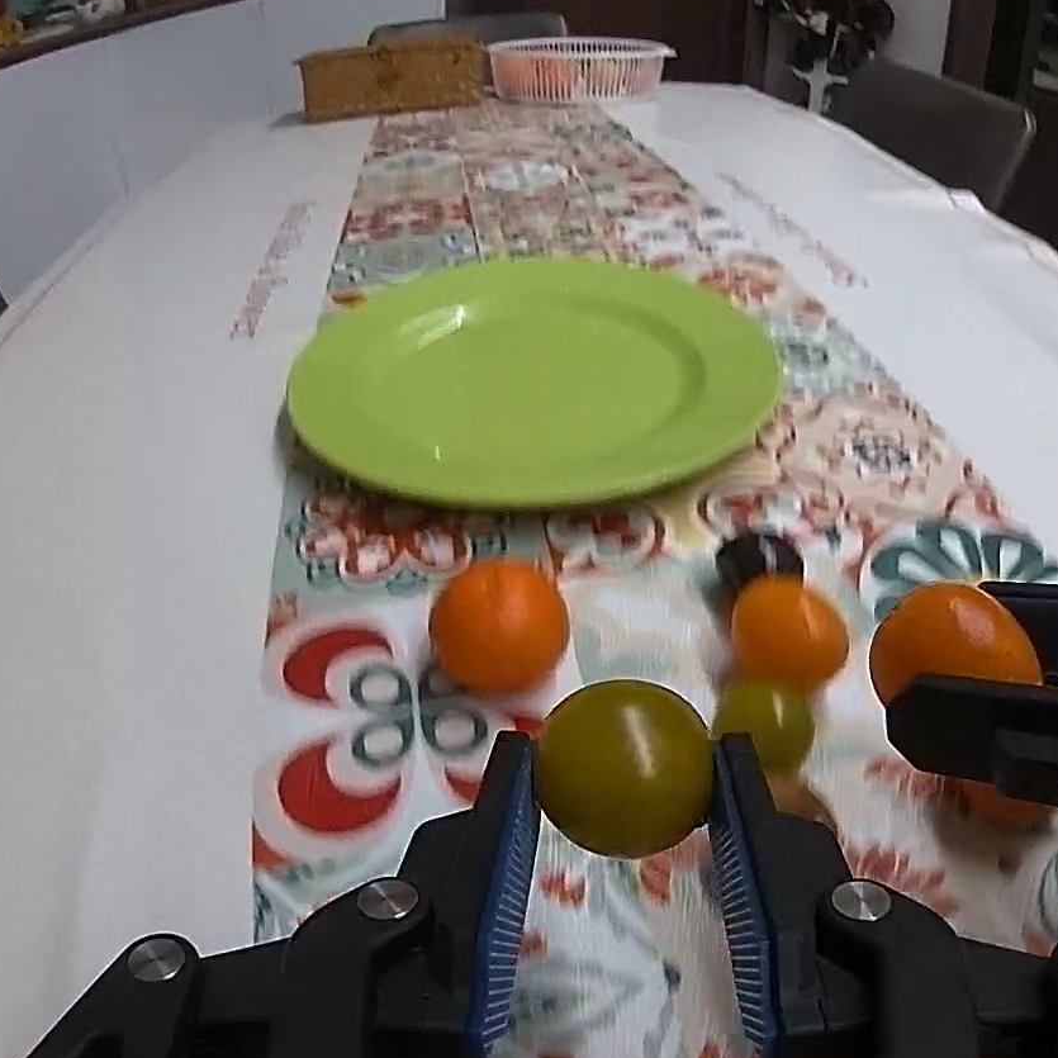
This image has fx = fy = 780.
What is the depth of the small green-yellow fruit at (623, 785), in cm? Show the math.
Actual size ~ 2.8 cm
Opposite edges: (623, 679), (623, 858)
Size in the image = 858 - 679 = 179 px
Depth = focal length * actual size / size in the image = 780 * 2.8 / 179 = 12.2 cm
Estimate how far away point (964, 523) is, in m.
0.285
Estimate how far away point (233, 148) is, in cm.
79.7
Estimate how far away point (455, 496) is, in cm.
25.3
